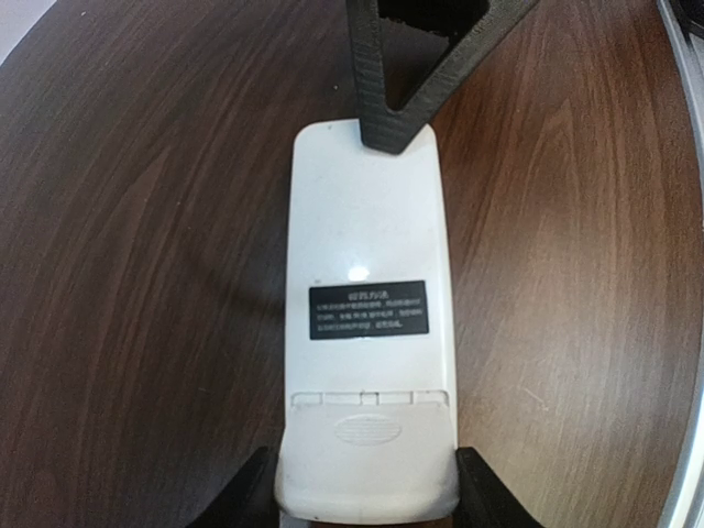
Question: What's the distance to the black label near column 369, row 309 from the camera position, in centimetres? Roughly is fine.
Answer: Approx. 11 cm

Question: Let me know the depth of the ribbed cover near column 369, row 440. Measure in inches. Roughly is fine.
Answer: Approx. 4 in

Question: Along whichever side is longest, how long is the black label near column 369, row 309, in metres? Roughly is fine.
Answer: Approx. 0.04 m

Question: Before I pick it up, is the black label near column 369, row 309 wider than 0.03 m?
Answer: No

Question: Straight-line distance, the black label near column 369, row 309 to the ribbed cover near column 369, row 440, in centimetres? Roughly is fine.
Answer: Approx. 4 cm

